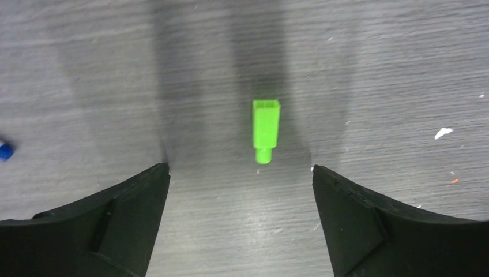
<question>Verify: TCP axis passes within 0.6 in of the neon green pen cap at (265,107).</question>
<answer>No.</answer>
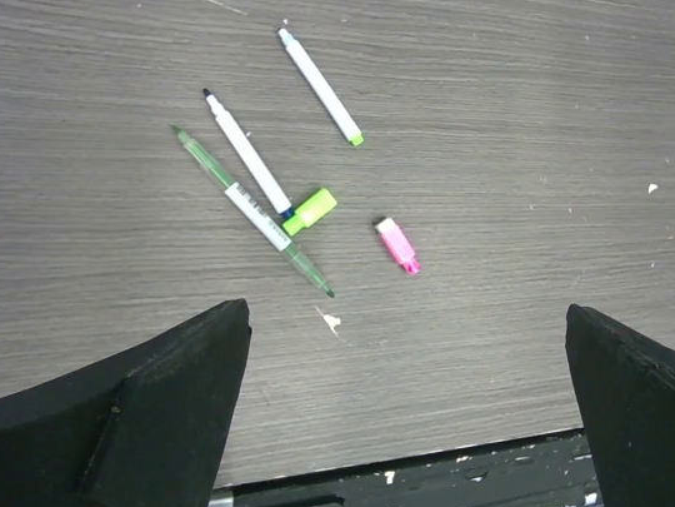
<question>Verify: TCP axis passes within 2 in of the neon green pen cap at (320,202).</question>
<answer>No.</answer>
